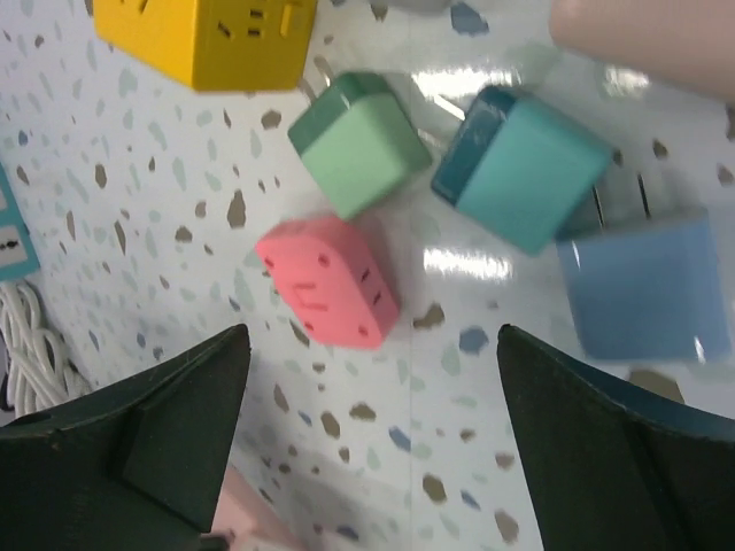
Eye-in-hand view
Q: What are the coordinates, in centimetres, of the pink plug in a camera-centered frame with axes x forward, y right, z up?
A: (19.7, -2.2, 0.0)
